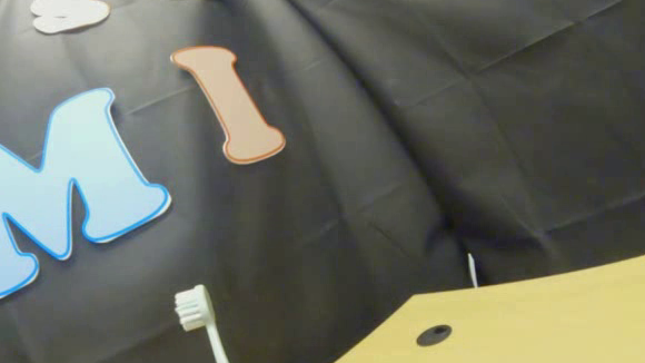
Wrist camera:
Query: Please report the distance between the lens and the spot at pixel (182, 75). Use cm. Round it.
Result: 76 centimeters
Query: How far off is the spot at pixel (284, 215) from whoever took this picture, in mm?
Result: 732 millimeters
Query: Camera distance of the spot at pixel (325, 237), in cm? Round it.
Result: 77 centimeters
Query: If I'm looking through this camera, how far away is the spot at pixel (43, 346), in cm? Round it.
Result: 37 centimeters
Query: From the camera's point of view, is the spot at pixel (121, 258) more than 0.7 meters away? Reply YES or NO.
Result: NO
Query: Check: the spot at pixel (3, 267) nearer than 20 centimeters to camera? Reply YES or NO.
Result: NO
